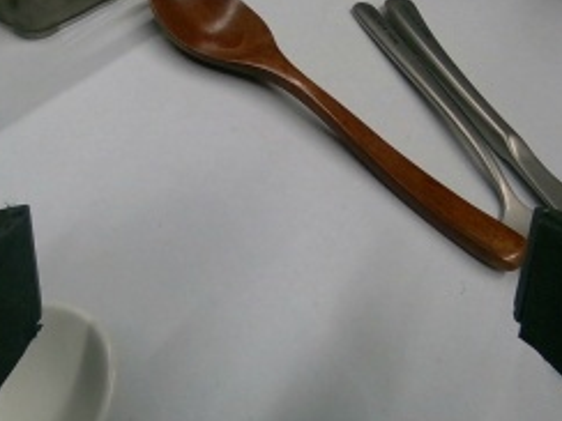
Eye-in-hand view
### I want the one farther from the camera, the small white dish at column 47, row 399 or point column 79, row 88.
point column 79, row 88

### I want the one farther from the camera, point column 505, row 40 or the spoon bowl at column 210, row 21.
point column 505, row 40

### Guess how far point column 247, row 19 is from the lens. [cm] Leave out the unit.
20.7

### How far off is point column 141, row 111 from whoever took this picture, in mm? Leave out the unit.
181

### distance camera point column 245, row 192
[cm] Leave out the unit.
16.7

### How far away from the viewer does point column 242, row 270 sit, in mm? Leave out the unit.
148

